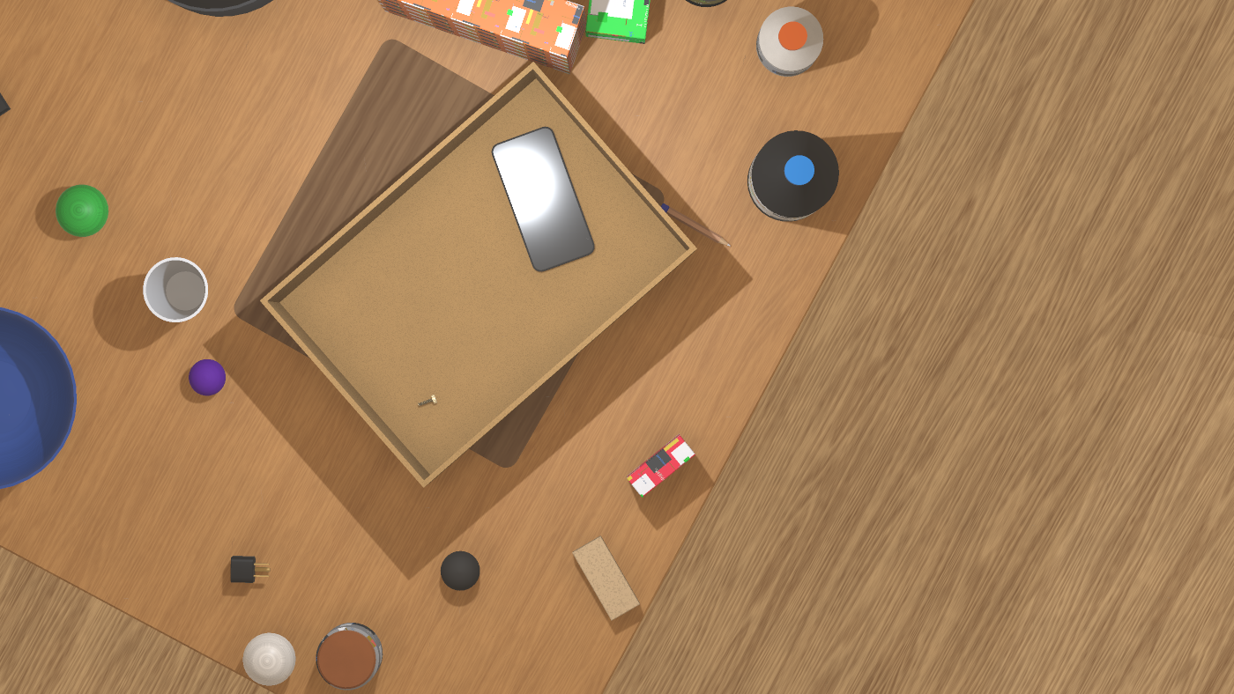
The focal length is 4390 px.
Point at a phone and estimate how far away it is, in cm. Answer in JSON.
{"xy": [543, 199], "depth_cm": 474.3}
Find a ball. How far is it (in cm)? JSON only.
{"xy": [269, 659], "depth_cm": 469.9}
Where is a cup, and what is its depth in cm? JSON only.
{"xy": [175, 290], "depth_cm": 475.1}
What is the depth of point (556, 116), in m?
4.75
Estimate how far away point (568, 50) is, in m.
4.48
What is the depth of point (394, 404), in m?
4.75
